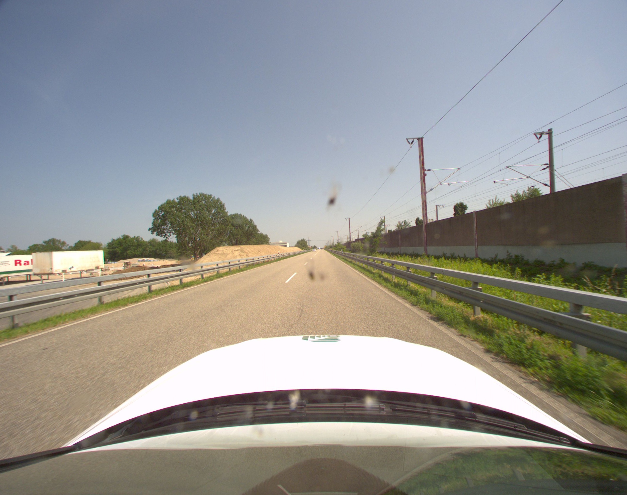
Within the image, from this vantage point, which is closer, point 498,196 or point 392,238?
point 392,238

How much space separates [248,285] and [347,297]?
4843 millimetres

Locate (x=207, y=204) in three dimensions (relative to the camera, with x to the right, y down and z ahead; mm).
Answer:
(-17024, -6303, 36325)

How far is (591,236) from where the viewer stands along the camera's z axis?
28.6ft

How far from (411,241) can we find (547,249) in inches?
627

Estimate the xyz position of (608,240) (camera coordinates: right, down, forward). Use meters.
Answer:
(10.20, -0.18, 8.24)

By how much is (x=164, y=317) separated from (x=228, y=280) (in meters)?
6.51

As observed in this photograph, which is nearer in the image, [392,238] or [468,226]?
[468,226]

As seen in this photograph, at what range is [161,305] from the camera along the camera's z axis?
6730 mm

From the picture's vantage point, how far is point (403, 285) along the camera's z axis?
8228mm

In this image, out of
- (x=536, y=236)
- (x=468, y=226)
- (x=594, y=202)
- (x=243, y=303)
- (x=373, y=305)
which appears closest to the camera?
(x=373, y=305)

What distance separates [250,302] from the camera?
22.2 feet

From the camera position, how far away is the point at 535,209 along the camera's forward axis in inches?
432

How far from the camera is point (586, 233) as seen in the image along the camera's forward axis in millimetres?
8907

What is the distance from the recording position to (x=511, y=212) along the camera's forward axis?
1241cm

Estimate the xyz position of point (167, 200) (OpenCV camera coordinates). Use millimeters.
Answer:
(-23719, -7135, 36948)

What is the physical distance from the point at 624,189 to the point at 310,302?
10898 millimetres

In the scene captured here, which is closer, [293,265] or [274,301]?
[274,301]

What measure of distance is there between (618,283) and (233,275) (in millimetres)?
16167

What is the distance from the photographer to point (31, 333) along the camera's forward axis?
4673 millimetres

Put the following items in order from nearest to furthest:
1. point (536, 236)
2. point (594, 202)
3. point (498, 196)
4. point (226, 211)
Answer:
point (594, 202)
point (536, 236)
point (226, 211)
point (498, 196)

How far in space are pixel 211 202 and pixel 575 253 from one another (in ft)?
130

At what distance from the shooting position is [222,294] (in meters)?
8.20
